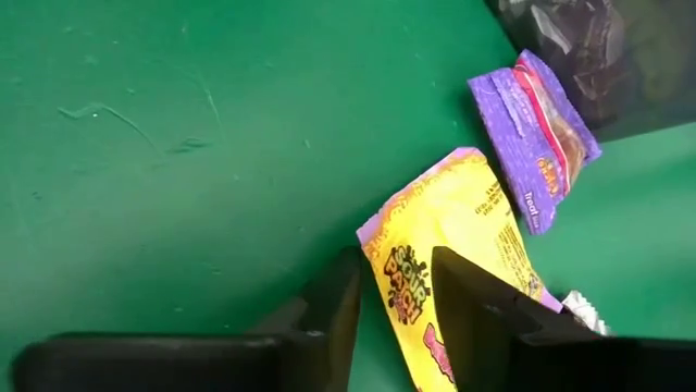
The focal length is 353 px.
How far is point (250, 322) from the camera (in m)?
0.093
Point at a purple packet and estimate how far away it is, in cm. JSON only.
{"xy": [539, 137], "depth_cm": 15.4}
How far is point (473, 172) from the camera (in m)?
0.127
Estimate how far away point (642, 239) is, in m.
0.211
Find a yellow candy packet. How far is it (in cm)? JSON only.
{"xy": [457, 218], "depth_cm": 11.5}
